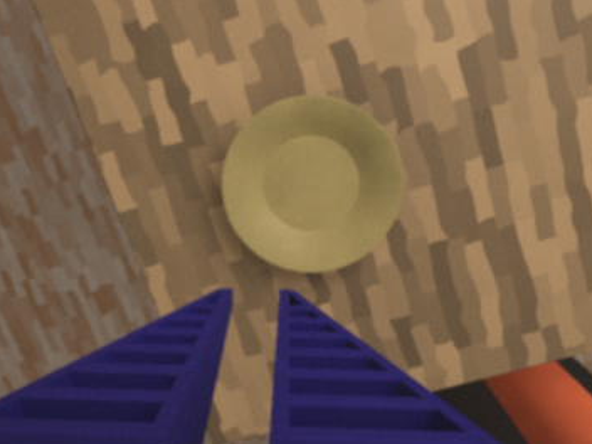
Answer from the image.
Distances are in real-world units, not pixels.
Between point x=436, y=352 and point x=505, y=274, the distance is 97 mm.
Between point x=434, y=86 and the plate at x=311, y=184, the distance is 132 mm.
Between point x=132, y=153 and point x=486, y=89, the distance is 311 mm.
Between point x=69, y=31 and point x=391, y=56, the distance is 272 mm.
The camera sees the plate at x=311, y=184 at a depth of 372 mm.
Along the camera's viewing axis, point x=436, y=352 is 418 mm out.
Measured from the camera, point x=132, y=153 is 369 mm away.
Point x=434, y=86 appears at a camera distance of 355 mm.
